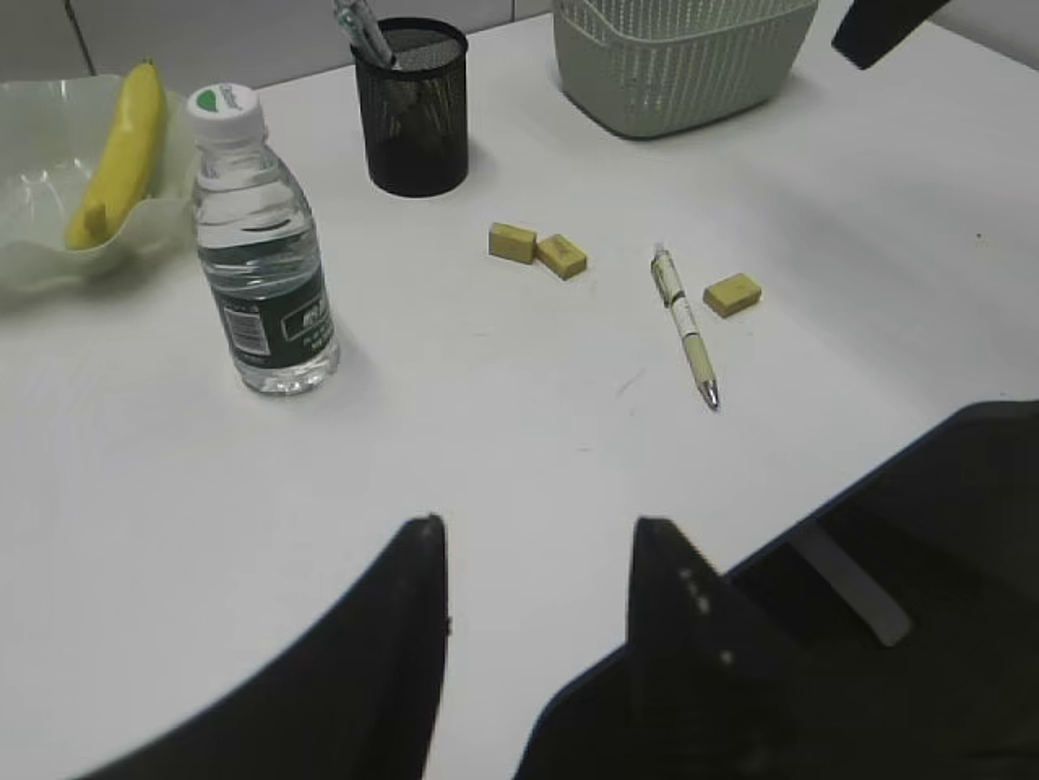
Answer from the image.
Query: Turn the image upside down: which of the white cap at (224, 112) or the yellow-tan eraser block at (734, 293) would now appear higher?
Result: the yellow-tan eraser block
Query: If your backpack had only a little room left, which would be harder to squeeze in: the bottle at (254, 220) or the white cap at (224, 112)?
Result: the bottle
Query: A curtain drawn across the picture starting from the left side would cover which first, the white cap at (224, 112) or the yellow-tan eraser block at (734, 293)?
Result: the white cap
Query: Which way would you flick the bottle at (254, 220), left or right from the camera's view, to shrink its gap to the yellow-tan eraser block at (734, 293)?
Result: right
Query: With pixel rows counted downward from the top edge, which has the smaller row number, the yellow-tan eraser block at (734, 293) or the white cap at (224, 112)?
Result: the white cap
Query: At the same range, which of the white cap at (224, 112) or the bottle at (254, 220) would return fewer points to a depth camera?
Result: the white cap
